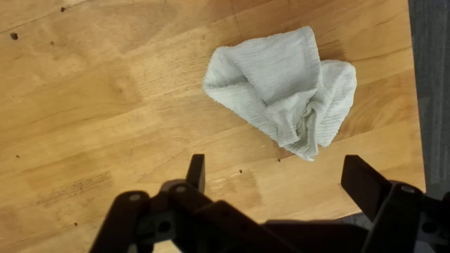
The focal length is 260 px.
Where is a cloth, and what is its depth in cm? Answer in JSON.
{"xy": [288, 90], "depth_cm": 33.6}
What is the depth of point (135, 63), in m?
0.36
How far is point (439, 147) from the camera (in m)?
1.35
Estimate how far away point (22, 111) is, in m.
0.38
